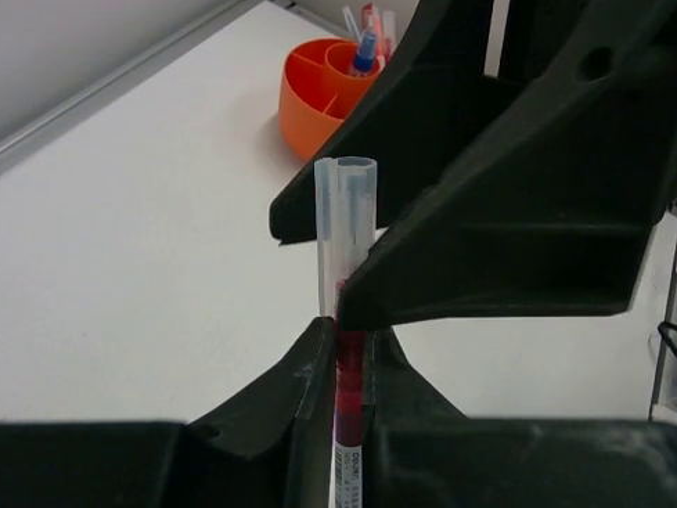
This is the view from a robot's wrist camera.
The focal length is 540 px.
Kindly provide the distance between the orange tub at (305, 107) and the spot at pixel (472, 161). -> 47.4 centimetres
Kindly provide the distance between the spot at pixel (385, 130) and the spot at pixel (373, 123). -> 0.5 centimetres
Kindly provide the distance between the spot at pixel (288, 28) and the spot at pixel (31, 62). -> 35.1 centimetres
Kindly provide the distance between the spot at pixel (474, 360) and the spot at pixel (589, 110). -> 44.7 centimetres
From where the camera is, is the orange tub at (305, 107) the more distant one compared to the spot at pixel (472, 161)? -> yes
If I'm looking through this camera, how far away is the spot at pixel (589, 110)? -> 12.1 centimetres
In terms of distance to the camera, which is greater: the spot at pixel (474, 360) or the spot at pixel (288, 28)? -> the spot at pixel (288, 28)
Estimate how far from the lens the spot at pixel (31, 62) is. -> 60.7 centimetres
